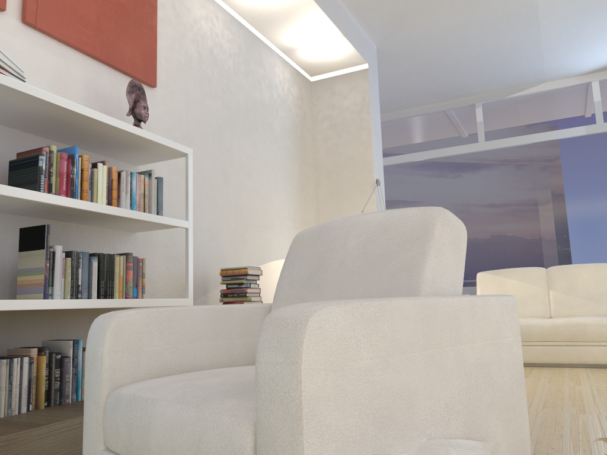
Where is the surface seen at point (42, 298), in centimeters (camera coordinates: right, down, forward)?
(-116, 31, 233)

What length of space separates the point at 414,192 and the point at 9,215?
11099mm

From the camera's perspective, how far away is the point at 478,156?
549 inches

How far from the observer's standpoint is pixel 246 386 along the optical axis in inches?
47.2

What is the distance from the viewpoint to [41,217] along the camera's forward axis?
2769 mm

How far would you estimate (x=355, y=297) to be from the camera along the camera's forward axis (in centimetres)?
153

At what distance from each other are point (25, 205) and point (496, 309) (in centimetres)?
213

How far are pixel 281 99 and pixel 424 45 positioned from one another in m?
2.04

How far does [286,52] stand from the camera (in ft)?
18.4

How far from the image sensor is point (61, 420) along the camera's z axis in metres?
2.00

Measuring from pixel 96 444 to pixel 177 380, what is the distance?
29 cm

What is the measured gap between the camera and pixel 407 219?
1548mm

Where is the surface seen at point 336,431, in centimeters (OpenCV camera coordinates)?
(6, 35, 90)

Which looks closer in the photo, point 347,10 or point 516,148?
point 347,10

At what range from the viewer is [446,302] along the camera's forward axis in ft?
3.90

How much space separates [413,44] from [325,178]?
1.95 meters

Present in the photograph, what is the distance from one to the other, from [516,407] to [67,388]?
1.92 metres

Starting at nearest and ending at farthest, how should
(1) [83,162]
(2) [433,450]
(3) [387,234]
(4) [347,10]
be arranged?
(2) [433,450]
(3) [387,234]
(1) [83,162]
(4) [347,10]

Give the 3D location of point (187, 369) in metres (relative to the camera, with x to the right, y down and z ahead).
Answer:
(-0.35, 0.43, 1.59)

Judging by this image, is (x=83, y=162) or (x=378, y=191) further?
(x=378, y=191)

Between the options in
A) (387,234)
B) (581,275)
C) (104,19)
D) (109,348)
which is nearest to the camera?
(109,348)

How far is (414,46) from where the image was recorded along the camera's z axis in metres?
6.28

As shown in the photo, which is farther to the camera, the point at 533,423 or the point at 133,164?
the point at 133,164
